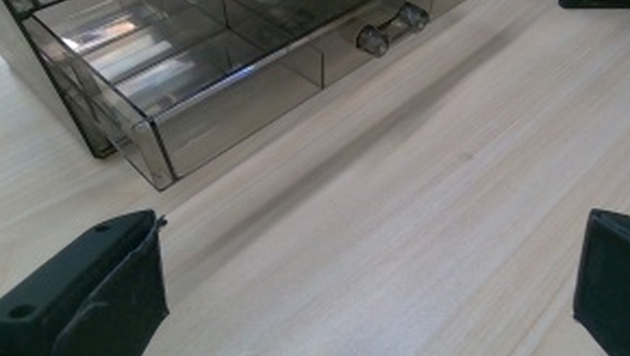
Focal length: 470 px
Can you tell me whether point (x=42, y=222) or point (x=224, y=291) is closer to the camera?
Answer: Going with point (x=224, y=291).
How far from the camera would you say point (x=124, y=198) is? Round it.
Answer: Estimated at 21 centimeters.
From this vantage point, how far off is point (x=376, y=42)? Round it.
Answer: 19 centimeters from the camera.
Any idea how far point (x=224, y=291) is from point (x=518, y=300)? Round it.
Answer: I get 10 centimeters.
From where this photo was taken, how far away is point (x=68, y=215)? Round it.
Answer: It's about 20 centimeters away.
Quick one: depth of point (x=518, y=300)? Round it.
Answer: Looks like 16 centimeters.
Could you estimate how far point (x=257, y=259) is from the camera? Round it.
Answer: 18 centimeters or so.
